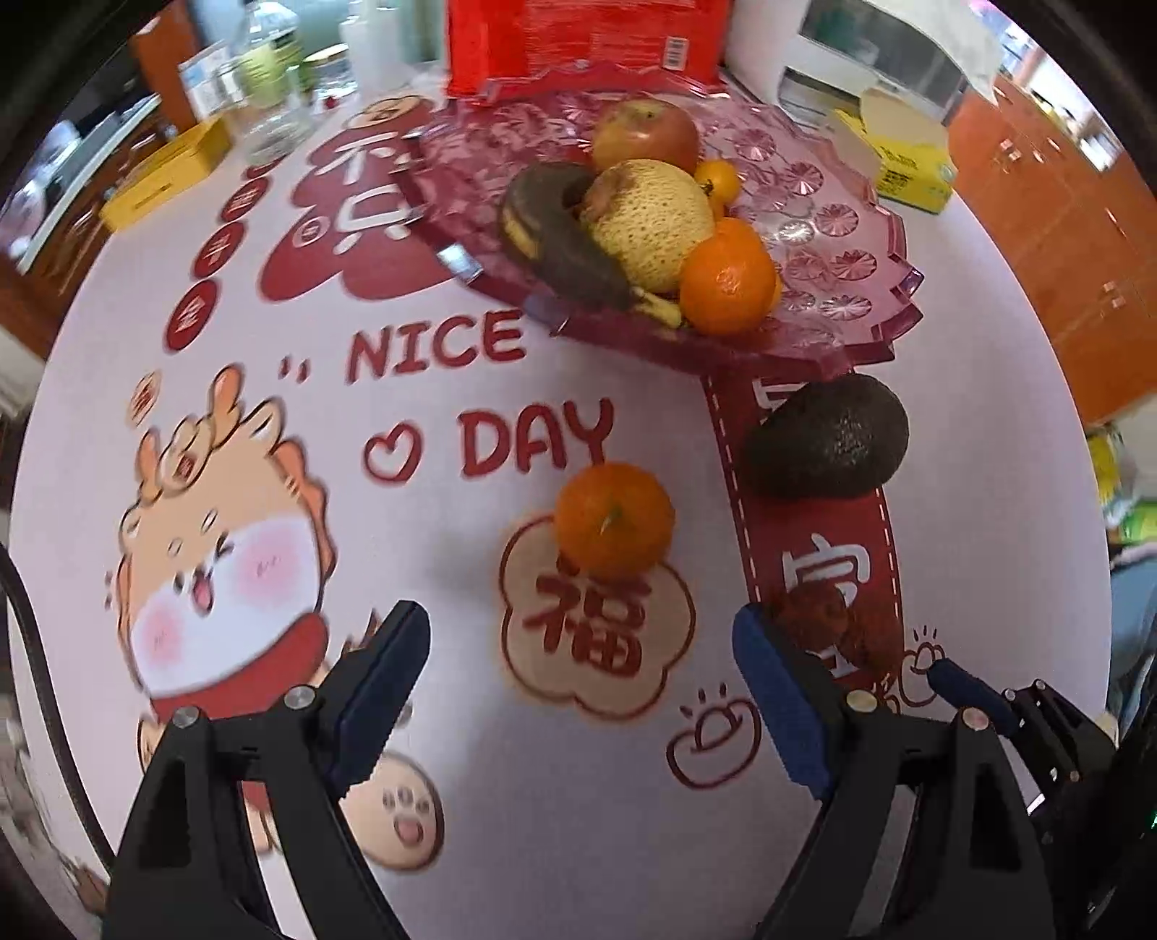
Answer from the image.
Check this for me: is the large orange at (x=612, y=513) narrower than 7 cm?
Yes
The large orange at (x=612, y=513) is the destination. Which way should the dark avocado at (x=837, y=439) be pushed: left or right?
left
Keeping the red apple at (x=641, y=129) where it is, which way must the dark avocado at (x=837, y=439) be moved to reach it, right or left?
left
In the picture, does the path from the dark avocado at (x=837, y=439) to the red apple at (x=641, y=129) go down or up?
up
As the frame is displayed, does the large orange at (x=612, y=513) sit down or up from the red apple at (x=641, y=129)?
down
